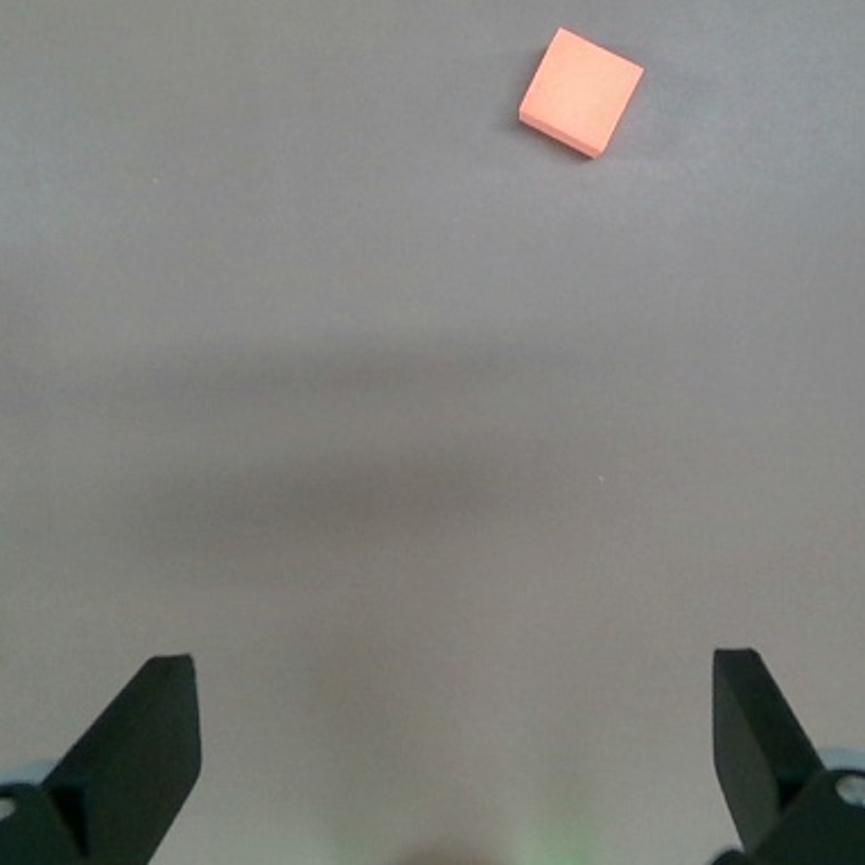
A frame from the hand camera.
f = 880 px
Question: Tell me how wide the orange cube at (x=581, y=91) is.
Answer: 6 centimetres.

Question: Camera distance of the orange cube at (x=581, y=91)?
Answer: 57 centimetres.

